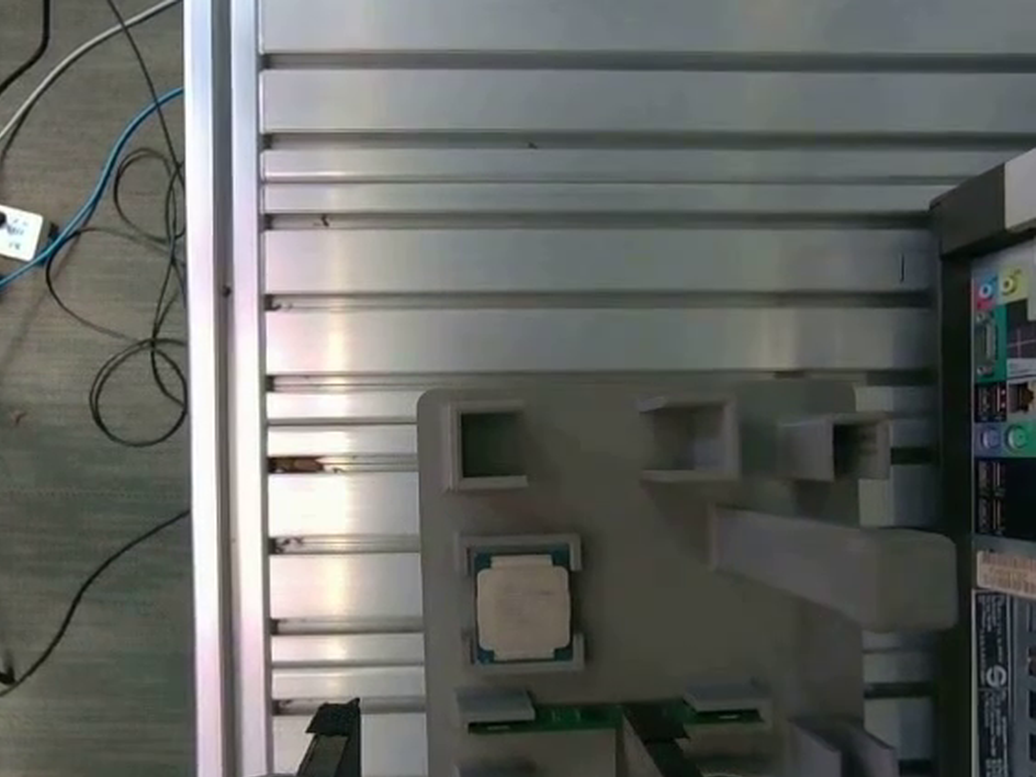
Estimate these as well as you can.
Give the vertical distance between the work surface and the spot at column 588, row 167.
0.0 centimeters
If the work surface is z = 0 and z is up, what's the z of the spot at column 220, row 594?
0.0 centimeters
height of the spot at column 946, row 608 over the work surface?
14.2 centimeters
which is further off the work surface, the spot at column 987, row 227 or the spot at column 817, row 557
the spot at column 817, row 557
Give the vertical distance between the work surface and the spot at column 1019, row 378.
4.2 centimeters
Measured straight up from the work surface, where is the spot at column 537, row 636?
1.8 centimeters
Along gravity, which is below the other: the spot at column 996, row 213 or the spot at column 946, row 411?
the spot at column 946, row 411
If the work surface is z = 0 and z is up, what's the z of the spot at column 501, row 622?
1.9 centimeters
